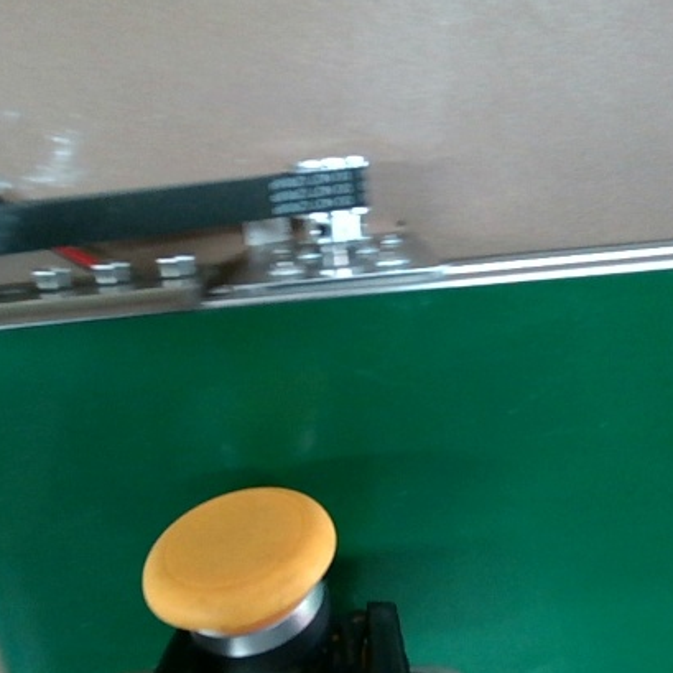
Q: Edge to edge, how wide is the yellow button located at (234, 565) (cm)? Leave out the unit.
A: 3.7
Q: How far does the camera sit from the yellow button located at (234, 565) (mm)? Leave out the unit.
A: 123
